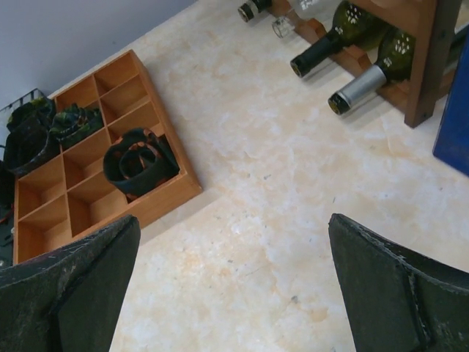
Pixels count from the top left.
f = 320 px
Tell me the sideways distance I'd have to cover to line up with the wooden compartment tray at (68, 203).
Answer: Approximately 23.8 centimetres left.
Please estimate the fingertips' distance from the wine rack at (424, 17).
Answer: The fingertips are 25.4 centimetres from the wine rack at (424, 17).
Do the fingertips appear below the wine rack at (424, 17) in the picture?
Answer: Yes.
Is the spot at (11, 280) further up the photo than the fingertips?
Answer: No.
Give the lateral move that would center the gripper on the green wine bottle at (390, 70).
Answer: I'd say 18.4 centimetres right.
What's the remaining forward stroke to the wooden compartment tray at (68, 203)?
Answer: Still 17.6 centimetres.
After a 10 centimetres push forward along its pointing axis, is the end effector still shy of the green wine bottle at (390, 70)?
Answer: Yes.
